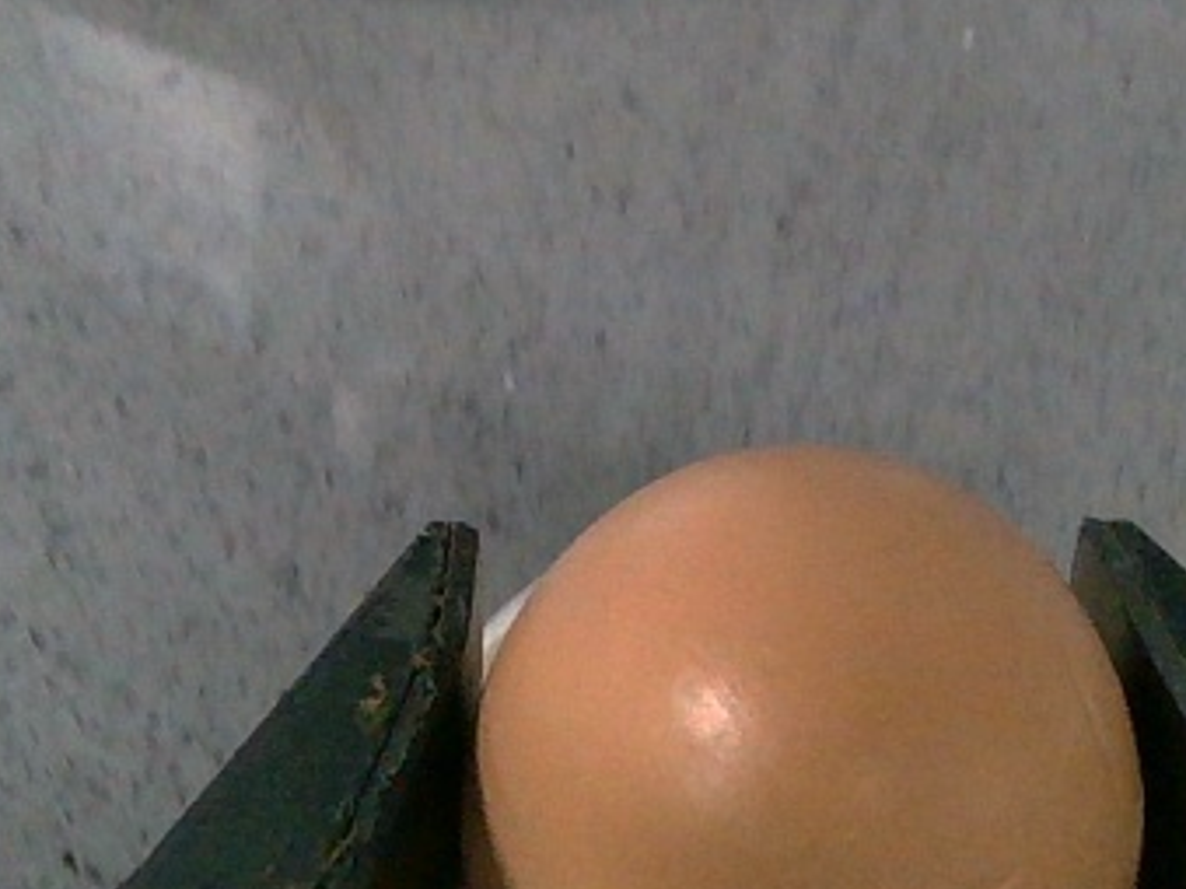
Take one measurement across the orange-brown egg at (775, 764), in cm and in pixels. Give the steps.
True size ≈ 3.7 cm
Edge pixels: (477, 764), (1135, 764)
Apparent size = 1135 - 477 = 658 px
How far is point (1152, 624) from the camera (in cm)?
8.6
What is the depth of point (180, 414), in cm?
26.1
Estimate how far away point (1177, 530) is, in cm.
26.4
